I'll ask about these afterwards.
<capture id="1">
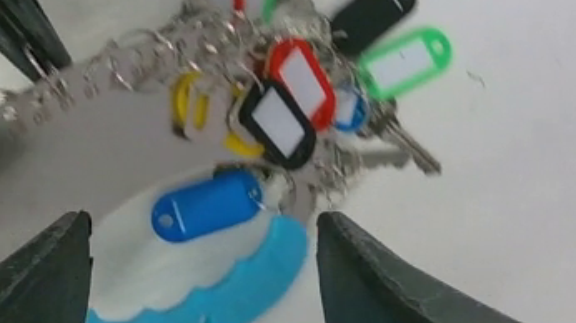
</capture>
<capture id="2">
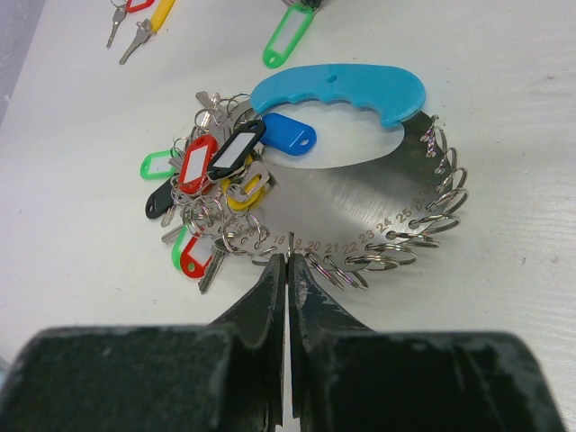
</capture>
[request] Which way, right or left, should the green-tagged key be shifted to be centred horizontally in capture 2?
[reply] right
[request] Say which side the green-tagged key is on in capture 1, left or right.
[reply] right
